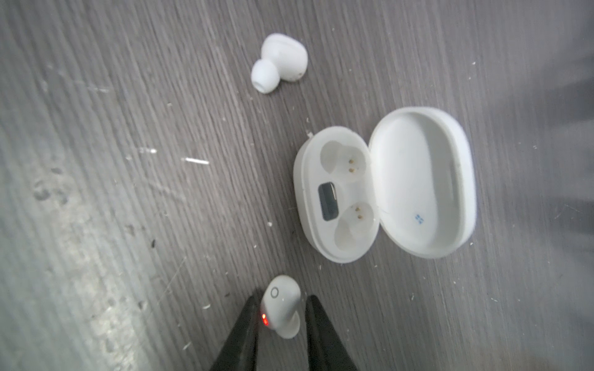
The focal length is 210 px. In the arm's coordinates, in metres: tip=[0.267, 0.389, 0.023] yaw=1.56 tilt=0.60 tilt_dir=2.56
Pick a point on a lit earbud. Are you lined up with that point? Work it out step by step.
Lit earbud: pixel (281, 305)
Spot straight below the gripper: (279, 303)
Gap right in the picture ≈ 0.001 m
Gap up in the picture ≈ -0.001 m
Picture right, in the arm's axes = (cos(yaw), sin(yaw)) = (cos(1.56), sin(1.56)) = (0.011, 1.000)
Picture up, in the arm's axes = (-sin(yaw), cos(yaw)) = (-1.000, 0.011)
Move = gap right × picture right + gap up × picture up = 0.001 × (0.011, 1.000) + (-0.001) × (-1.000, 0.011) = (0.001, 0.001) m
Target = tip + move = (0.267, 0.389) + (0.001, 0.001) = (0.268, 0.390) m
Distance to move = √(0.001² + 0.001²) = 0.001 m
Lined up (within 0.02 m)? 0.001 < 0.02, so yes
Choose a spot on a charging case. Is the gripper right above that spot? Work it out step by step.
Charging case: pixel (384, 185)
Spot straight below the gripper: (279, 303)
Gap right in the picture ≈ 0.046 m
Gap up in the picture ≈ 0.052 m
Picture right, in the arm's axes = (cos(yaw), sin(yaw)) = (cos(1.56), sin(1.56)) = (0.011, 1.000)
Picture up, in the arm's axes = (-sin(yaw), cos(yaw)) = (-1.000, 0.011)
Move = gap right × picture right + gap up × picture up = 0.046 × (0.011, 1.000) + 0.052 × (-1.000, 0.011) = (-0.051, 0.047) m
Target = tip + move = (0.267, 0.389) + (-0.051, 0.047) = (0.216, 0.436) m
Distance to move = √((-0.051)² + 0.047²) = 0.069 m
Lined up (within 0.02 m)? 0.069 ≥ 0.02, so no
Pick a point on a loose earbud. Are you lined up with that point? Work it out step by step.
Loose earbud: pixel (280, 62)
Spot straight below the gripper: (279, 303)
Gap right in the picture ≈ -0.003 m
Gap up in the picture ≈ 0.102 m
Picture right, in the arm's axes = (cos(yaw), sin(yaw)) = (cos(1.56), sin(1.56)) = (0.011, 1.000)
Picture up, in the arm's axes = (-sin(yaw), cos(yaw)) = (-1.000, 0.011)
Move = gap right × picture right + gap up × picture up = -0.003 × (0.011, 1.000) + 0.102 × (-1.000, 0.011) = (-0.102, -0.002) m
Target = tip + move = (0.267, 0.389) + (-0.102, -0.002) = (0.165, 0.387) m
Distance to move = √((-0.102)² + (-0.002)²) = 0.102 m
Lined up (within 0.02 m)? 0.102 ≥ 0.02, so no
